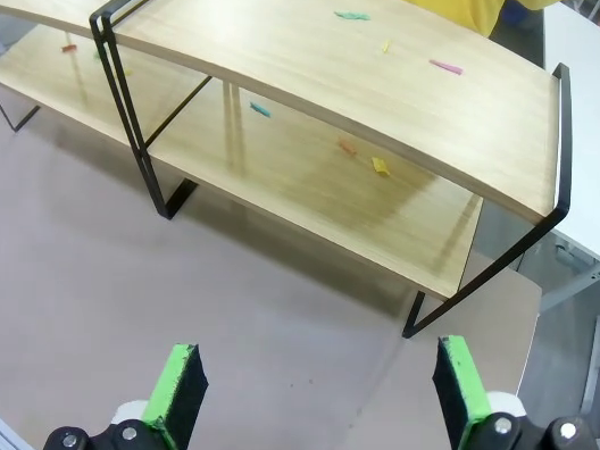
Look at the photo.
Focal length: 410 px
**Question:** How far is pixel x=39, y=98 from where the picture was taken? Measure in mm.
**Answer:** 507

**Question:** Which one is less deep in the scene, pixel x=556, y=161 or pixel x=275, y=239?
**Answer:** pixel x=556, y=161

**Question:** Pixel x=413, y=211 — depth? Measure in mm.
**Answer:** 465

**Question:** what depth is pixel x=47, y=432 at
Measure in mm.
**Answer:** 441

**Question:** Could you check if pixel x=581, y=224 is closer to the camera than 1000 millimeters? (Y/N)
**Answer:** Y.

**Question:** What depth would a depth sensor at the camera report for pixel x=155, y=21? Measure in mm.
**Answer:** 323

